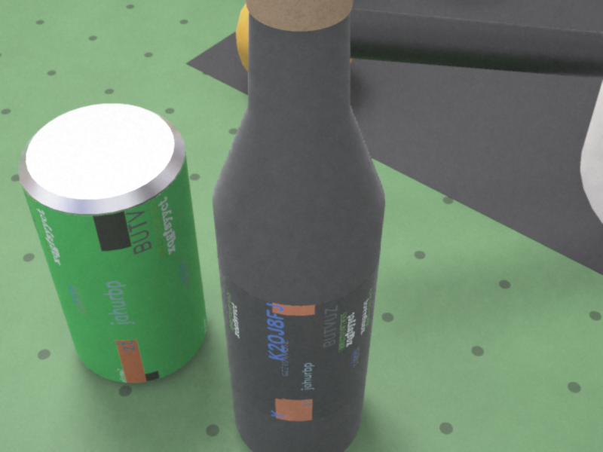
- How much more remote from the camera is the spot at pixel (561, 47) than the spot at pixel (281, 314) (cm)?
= 9.5
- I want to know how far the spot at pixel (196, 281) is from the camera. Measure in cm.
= 37.4
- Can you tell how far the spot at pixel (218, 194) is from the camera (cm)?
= 27.5
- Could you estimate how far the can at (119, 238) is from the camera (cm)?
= 31.8
